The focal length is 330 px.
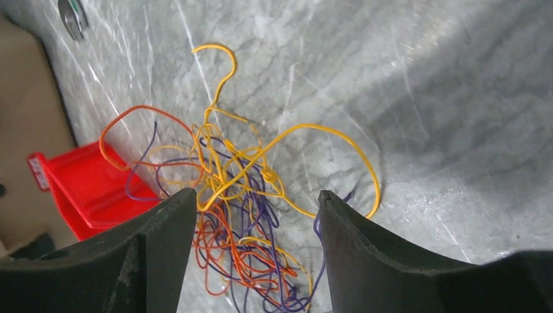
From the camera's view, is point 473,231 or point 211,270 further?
point 211,270

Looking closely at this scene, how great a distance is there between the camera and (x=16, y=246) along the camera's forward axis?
51.1 centimetres

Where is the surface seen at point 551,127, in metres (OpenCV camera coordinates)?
(0.092, -0.010, 0.110)

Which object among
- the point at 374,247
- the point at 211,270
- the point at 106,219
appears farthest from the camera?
the point at 211,270

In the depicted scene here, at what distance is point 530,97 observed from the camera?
110mm

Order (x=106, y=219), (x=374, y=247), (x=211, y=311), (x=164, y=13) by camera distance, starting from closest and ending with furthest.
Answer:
1. (x=374, y=247)
2. (x=164, y=13)
3. (x=106, y=219)
4. (x=211, y=311)

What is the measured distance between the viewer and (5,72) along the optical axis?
0.418 metres

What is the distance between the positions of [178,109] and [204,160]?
4.8cm

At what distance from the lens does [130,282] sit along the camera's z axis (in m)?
0.076

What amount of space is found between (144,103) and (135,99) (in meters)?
0.017

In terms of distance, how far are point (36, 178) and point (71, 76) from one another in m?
0.200

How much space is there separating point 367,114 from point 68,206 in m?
0.464

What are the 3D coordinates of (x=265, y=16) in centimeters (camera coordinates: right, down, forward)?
(-0.6, -7.4, 17.0)

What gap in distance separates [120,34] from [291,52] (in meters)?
0.198

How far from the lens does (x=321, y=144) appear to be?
7.12 inches

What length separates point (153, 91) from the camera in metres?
0.288

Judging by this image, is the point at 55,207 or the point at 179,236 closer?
the point at 179,236

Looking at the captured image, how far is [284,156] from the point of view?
0.205 m

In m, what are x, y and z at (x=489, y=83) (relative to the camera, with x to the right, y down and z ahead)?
(0.076, -0.026, 0.116)

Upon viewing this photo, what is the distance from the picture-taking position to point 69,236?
595 mm

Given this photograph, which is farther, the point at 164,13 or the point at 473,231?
the point at 164,13

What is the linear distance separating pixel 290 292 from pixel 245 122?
147mm

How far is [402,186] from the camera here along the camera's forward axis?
15.7 centimetres
